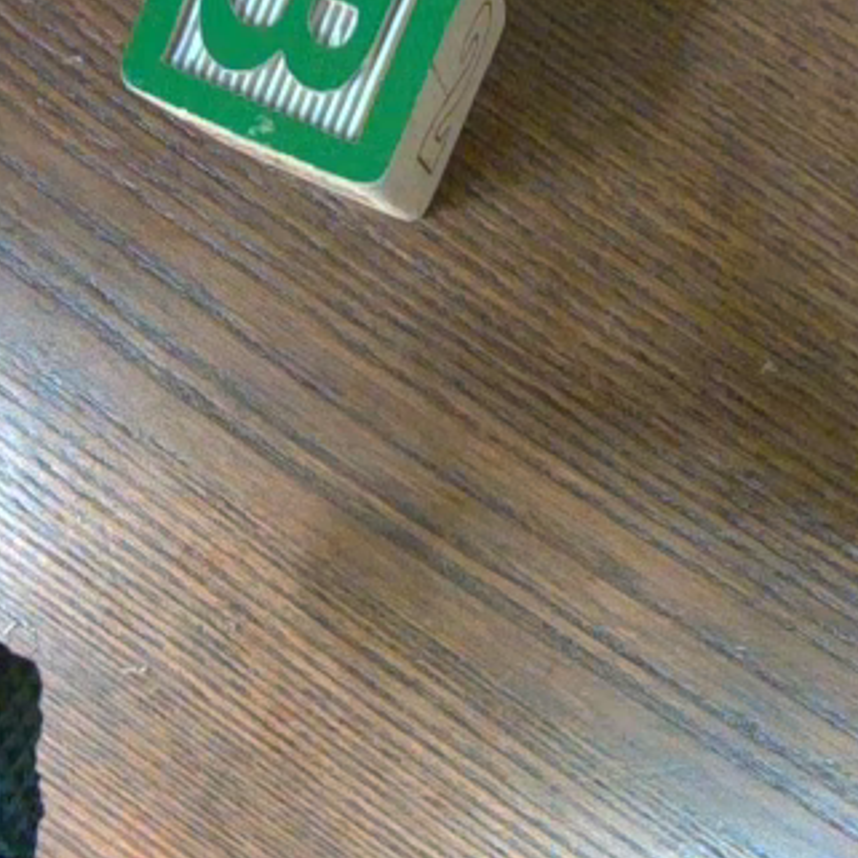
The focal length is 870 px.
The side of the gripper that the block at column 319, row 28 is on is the left.
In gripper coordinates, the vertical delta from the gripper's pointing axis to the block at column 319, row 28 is 66 mm up.
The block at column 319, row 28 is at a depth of 86 mm.
